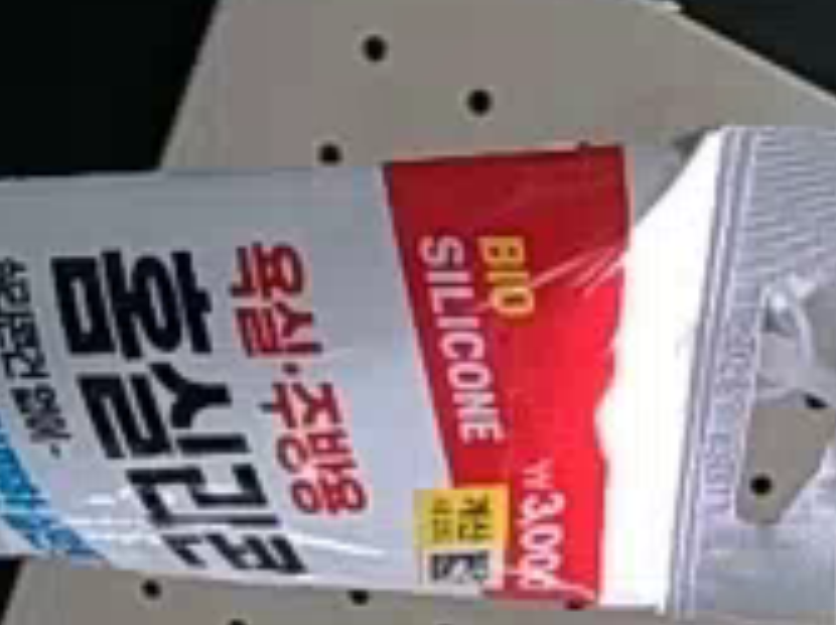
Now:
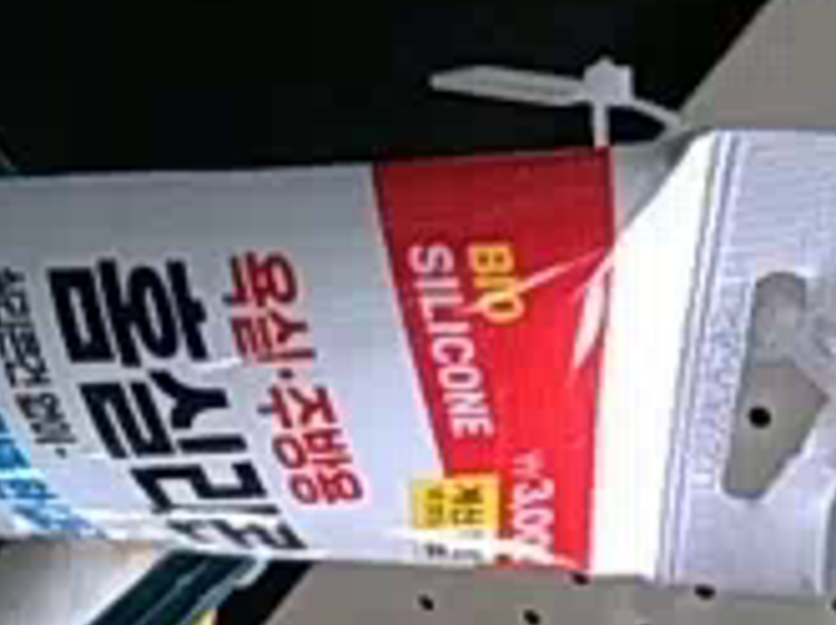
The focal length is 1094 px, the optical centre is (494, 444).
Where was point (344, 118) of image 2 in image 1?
out of view
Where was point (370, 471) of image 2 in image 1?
moved
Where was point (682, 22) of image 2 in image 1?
hidden
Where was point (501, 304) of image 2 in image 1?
moved
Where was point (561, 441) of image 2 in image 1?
moved
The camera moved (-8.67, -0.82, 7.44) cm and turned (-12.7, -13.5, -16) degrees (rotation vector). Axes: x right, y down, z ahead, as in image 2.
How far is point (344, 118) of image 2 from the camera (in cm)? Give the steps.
Same point in image 1: out of view, so can't triangulate
Depth by eye ≈ 31.9 cm
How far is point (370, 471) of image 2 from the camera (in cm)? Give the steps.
Same point in image 1: it moved, so can't triangulate
Depth by eye ≈ 8.7 cm
